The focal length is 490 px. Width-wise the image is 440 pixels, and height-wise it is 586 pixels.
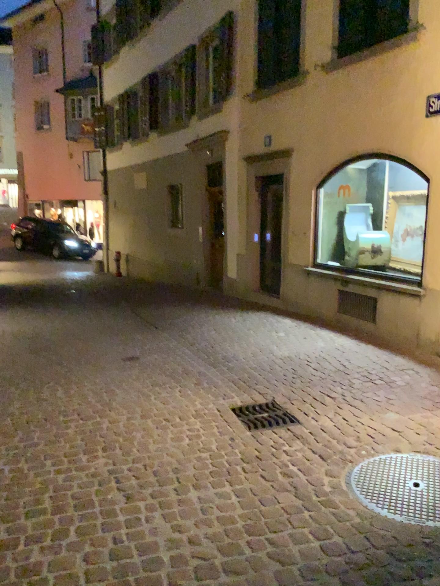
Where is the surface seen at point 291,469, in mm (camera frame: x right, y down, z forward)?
(404, 1028, 2727)

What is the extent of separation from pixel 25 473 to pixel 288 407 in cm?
189

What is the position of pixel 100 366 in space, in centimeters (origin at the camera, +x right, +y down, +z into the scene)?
(-114, 77, 468)

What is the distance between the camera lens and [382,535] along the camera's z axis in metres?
2.14

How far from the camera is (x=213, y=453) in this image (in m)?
2.93

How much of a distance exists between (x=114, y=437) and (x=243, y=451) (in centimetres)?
84

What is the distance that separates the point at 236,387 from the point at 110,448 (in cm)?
146

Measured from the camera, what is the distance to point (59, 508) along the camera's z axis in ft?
7.58

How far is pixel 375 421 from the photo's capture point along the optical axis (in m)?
3.36

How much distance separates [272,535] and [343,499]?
1.58 ft

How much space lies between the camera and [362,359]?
4.74 metres

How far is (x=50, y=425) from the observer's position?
3.30 metres

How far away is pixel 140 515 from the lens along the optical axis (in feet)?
7.44

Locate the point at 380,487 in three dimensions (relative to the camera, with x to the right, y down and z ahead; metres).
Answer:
(0.84, 1.05, 2.53)

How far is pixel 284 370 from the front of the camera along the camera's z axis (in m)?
4.53

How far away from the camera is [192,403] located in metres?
3.81
